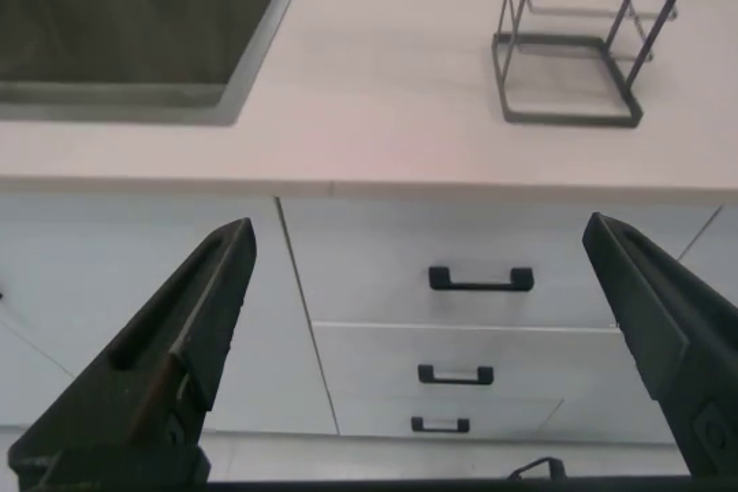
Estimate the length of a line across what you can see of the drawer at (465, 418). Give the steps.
True span: about 37.8 cm
Edges: (336, 416), (545, 420)
Span in the image = sqrt((545 - 336)^2 + (420 - 416)^2) = 209 px
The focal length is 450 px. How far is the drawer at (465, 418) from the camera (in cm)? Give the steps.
Depth = focal length * true span / span in the image = 450 * 37.8 / 209 = 81.4 cm
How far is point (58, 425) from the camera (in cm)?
6.7
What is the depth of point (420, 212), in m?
0.386
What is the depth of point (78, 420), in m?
0.067
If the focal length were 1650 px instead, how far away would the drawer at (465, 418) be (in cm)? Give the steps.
Depth = focal length * true span / span in the image = 1650 * 37.8 / 209 = 298.4 cm
